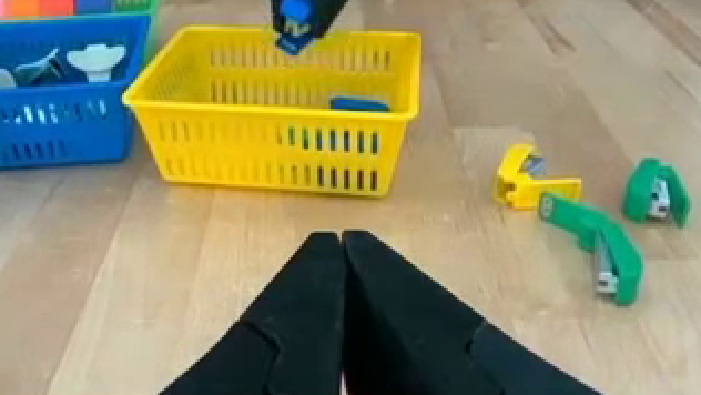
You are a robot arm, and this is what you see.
- From the camera, how far is the spot at (393, 376) (m)? A rough figure will do. Leave out the unit.
= 0.08
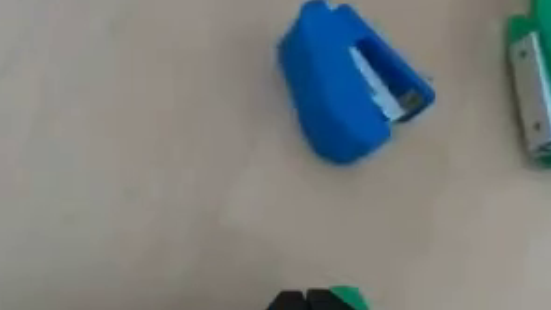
- From the camera, how far is the spot at (482, 178) (m)? A rough figure will do. Leave out the unit.
= 0.16
